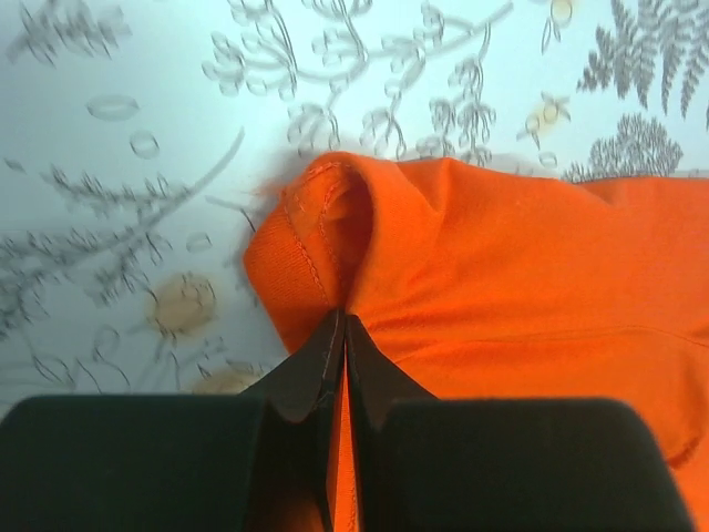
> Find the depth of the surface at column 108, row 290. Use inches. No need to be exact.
About 5 inches.
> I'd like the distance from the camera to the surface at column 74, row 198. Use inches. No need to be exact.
About 4 inches.
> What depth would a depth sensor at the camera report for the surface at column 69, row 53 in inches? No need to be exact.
About 4 inches.
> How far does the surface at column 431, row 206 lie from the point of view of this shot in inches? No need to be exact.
About 6 inches.
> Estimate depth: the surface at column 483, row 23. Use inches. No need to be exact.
About 6 inches.
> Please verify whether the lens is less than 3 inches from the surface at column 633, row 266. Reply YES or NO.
NO.
